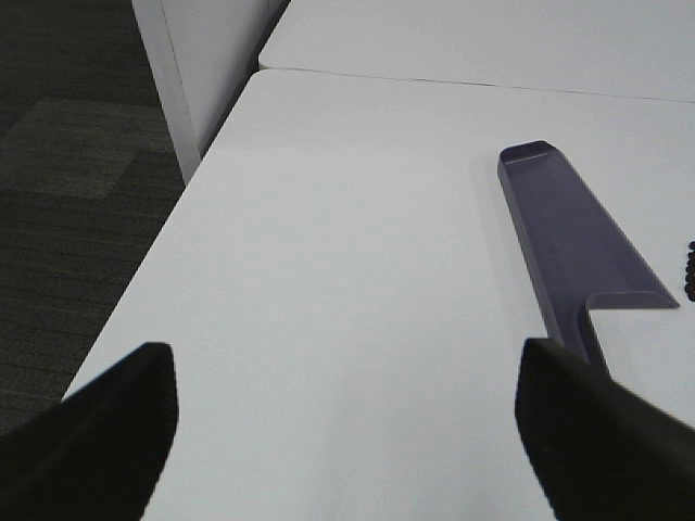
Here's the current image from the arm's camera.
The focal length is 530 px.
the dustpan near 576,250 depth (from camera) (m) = 0.479
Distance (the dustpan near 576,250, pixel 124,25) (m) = 2.077
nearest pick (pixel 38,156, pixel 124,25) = pixel 38,156
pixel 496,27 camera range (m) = 0.747
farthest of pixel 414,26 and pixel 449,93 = pixel 414,26
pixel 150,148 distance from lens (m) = 1.586
